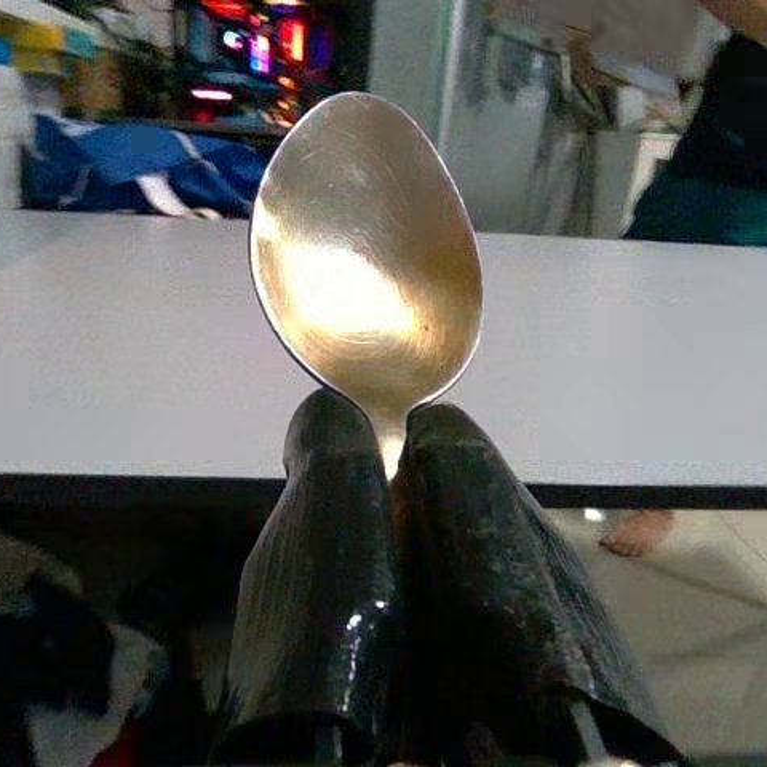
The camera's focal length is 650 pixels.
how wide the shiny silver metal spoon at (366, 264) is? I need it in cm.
~5.2 centimetres
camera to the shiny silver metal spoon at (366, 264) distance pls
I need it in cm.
~12.0 centimetres
